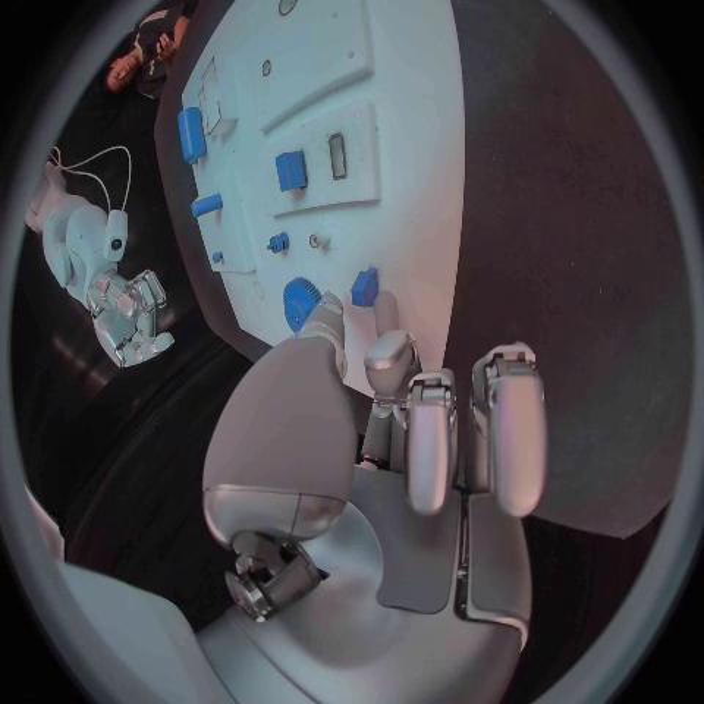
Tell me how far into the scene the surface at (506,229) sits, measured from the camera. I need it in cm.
8.9 centimeters

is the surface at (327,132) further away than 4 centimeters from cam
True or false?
True

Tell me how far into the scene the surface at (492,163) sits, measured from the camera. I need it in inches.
3.0 inches

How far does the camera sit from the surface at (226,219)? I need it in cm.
20.6 centimeters

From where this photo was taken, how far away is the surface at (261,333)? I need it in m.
0.322 meters

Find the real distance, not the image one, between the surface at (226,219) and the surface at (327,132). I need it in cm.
18.0 centimeters

